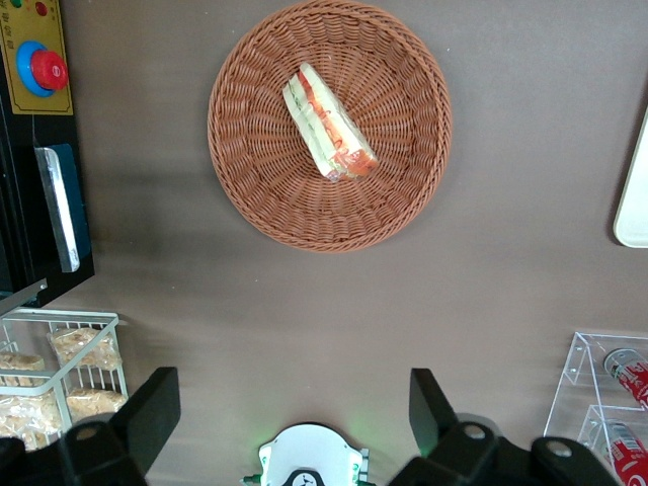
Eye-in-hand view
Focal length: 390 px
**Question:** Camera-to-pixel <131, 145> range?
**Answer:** around 543 millimeters

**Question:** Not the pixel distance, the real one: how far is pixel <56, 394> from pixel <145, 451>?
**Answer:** around 508 millimeters

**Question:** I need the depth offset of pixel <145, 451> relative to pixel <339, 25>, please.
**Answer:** around -323 millimeters

